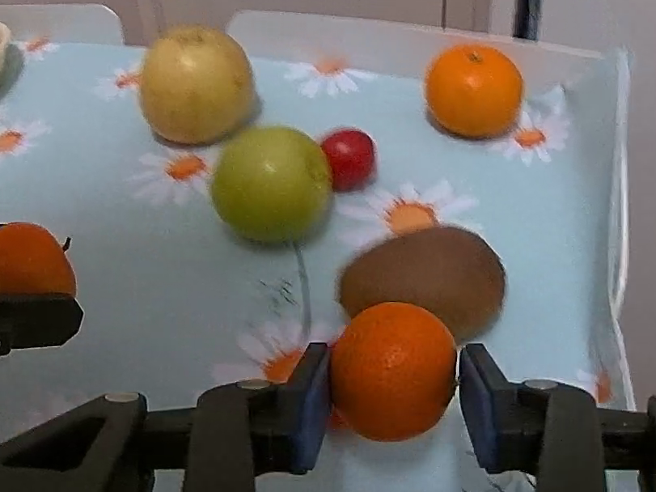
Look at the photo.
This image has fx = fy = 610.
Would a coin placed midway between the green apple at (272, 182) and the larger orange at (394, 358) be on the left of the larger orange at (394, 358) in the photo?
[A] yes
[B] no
[A] yes
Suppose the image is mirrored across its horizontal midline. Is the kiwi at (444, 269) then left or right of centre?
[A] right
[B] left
[A] right
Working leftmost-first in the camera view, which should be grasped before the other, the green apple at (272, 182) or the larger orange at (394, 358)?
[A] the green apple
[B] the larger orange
[A] the green apple
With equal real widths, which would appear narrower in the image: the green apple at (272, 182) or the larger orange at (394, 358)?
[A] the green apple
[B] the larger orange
[A] the green apple
